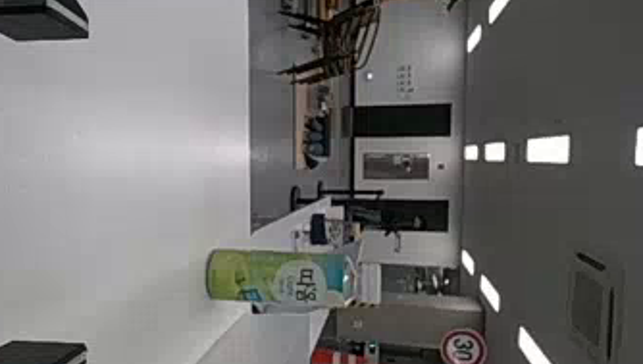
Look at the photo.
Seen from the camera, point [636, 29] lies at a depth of 132.8 inches.
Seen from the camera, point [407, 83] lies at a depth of 352.4 inches.
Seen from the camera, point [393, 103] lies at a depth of 358.2 inches.
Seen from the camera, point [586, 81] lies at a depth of 159.2 inches.
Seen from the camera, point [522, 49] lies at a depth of 225.0 inches.
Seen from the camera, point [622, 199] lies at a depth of 132.5 inches.
